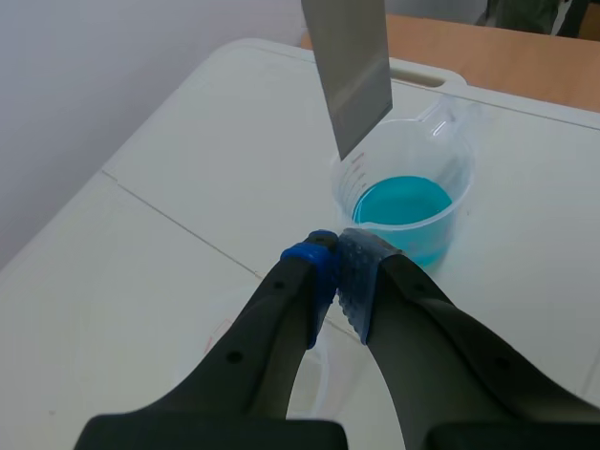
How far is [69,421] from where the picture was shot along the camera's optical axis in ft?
1.033

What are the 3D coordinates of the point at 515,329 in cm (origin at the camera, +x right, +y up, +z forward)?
(14.7, -7.1, 25.2)

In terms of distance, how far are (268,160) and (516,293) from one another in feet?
0.861

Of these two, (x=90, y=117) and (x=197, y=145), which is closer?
(x=197, y=145)

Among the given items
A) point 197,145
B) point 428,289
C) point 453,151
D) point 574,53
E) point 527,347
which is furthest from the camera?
point 574,53

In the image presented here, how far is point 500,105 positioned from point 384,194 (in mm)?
150

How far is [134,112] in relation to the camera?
2.080 ft

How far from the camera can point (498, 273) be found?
27.4cm

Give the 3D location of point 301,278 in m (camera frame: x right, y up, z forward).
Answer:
(0.000, -0.014, 0.096)

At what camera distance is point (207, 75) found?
1.707 ft

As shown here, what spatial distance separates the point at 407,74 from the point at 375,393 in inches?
13.48

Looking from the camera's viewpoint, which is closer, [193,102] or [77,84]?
[193,102]

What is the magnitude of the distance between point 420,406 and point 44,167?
25.08 inches

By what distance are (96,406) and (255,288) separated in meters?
0.168

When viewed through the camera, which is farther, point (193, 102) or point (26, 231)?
point (26, 231)

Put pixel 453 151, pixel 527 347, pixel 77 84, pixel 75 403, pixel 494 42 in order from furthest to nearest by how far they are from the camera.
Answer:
1. pixel 494 42
2. pixel 77 84
3. pixel 75 403
4. pixel 453 151
5. pixel 527 347

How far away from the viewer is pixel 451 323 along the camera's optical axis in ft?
0.247

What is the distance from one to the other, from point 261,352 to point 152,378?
0.955 ft

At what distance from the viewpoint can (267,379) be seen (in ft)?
0.219

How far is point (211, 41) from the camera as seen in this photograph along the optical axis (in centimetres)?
70.2

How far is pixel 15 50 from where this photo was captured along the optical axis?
48.3 centimetres

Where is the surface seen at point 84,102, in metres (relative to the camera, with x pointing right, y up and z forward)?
(-0.324, 0.184, 0.568)

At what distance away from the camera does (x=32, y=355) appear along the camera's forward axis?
36.2 centimetres
